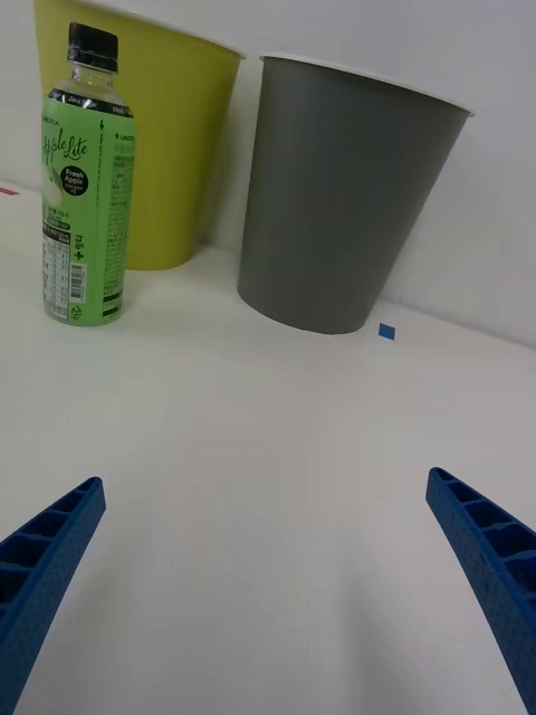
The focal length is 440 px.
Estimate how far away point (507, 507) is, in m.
0.297
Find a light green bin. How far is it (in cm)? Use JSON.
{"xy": [168, 146], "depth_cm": 41.9}
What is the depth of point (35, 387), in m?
0.285
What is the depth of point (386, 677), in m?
0.185
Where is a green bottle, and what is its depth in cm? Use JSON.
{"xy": [84, 184], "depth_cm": 30.1}
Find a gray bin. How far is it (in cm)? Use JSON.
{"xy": [341, 202], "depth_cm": 38.3}
